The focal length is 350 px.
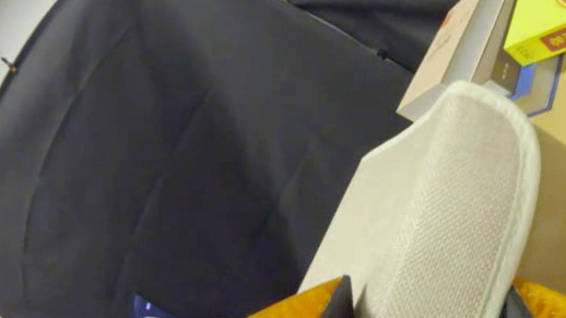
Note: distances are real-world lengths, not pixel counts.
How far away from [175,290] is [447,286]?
1117 millimetres

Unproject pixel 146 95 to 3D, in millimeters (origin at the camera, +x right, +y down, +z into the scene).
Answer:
(-472, -209, 1088)

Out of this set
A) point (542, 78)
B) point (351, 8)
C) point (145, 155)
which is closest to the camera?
point (542, 78)

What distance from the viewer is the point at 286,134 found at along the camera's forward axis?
103.2 centimetres

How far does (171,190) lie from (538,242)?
104.4cm

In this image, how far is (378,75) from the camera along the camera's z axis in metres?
1.001

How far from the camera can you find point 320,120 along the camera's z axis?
1.022m

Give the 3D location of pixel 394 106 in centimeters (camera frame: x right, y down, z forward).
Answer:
(32.8, -17.8, 99.2)

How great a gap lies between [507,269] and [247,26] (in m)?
1.118

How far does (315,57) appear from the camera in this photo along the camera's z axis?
3.391ft

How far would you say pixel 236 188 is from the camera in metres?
1.040

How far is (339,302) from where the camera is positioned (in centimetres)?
12.2

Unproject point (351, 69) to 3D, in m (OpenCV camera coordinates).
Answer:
(0.197, -0.307, 1.016)

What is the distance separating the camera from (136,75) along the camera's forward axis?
43.27 inches

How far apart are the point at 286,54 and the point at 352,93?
24.9 cm

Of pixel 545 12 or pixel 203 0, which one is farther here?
pixel 203 0

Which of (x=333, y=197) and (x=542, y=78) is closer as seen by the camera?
(x=542, y=78)

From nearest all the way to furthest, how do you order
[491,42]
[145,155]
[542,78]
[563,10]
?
[563,10]
[542,78]
[491,42]
[145,155]

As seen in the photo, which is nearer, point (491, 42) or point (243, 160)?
point (491, 42)

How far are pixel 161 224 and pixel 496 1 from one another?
1085 mm

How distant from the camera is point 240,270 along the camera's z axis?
3.381ft

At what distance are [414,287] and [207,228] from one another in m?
0.995

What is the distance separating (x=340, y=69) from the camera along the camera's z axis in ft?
3.348
